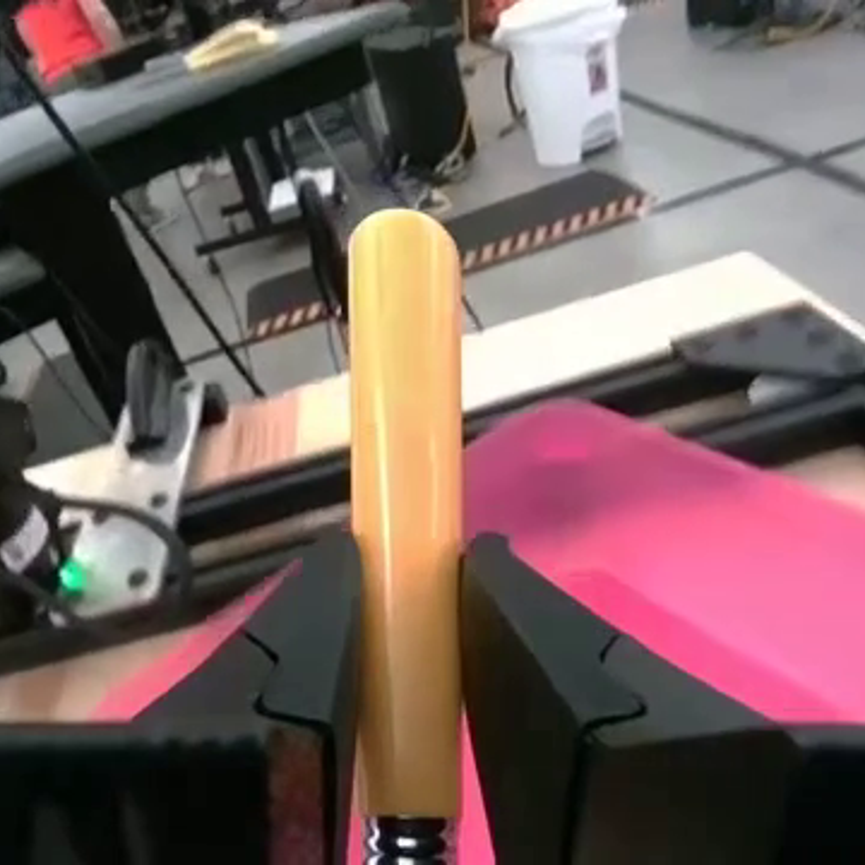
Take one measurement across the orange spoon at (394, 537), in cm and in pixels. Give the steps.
Physical span ≈ 1.4 cm
Edges: (354, 537), (460, 537)
Apparent span = 460 − 354 = 106 px
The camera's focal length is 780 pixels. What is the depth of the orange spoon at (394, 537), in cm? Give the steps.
Distance from the camera = focal length × physical span ÷ apparent span = 780 × 1.4 ÷ 106 = 10.3 cm
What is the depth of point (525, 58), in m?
2.94
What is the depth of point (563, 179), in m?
2.96
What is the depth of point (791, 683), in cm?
22.0
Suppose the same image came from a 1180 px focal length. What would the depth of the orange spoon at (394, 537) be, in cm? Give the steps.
Distance from the camera = focal length × physical span ÷ apparent span = 1180 × 1.4 ÷ 106 = 15.6 cm
